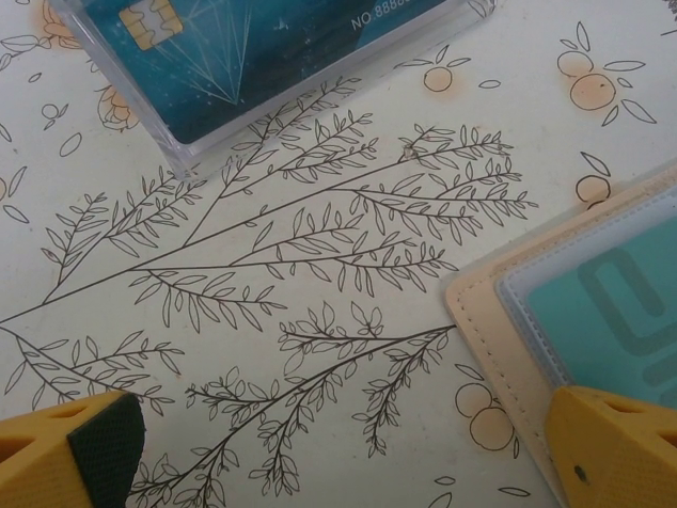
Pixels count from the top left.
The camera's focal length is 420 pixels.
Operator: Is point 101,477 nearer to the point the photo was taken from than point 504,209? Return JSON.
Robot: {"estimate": true}
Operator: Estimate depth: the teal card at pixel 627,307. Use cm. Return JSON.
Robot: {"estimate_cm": 9.8}
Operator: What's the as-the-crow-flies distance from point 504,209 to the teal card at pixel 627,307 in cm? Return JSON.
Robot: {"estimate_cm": 3.6}
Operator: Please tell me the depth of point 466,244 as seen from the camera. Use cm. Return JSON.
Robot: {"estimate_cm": 11.0}
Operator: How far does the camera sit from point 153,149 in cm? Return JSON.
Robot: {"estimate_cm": 12.0}
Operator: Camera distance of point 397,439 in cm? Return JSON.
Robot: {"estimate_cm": 9.9}
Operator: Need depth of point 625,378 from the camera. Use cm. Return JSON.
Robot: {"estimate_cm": 9.4}
